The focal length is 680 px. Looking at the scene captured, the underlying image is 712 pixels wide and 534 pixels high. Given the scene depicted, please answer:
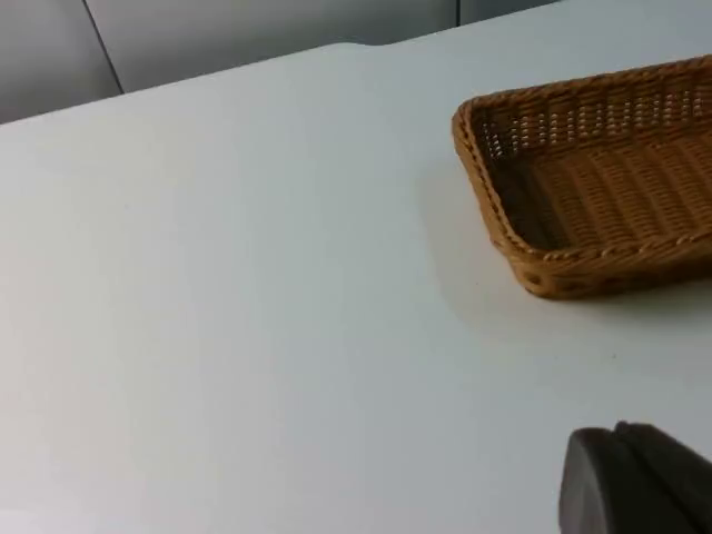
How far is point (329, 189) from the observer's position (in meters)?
0.605

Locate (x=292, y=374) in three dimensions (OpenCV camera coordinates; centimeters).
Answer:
(-4.8, 6.7, 47.9)

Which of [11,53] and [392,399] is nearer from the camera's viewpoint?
[392,399]

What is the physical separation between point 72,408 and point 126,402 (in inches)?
1.49

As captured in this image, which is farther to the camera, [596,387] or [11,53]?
[11,53]

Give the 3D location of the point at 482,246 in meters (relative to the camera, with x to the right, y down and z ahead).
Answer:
(0.096, -0.026, 0.538)

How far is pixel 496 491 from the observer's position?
16.10 inches

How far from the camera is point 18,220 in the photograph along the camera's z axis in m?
0.626

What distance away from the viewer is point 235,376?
0.483 metres

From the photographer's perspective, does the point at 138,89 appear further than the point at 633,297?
Yes

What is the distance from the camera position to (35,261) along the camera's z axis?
1.924 ft

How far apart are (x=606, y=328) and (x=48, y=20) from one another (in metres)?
0.634

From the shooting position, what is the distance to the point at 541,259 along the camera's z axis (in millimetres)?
456

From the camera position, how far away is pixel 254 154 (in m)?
0.652

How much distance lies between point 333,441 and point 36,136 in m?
0.491

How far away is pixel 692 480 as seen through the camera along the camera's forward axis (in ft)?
0.323

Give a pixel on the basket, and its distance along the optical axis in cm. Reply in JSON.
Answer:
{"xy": [486, 189], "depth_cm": 49.6}

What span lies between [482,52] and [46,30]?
0.462 meters
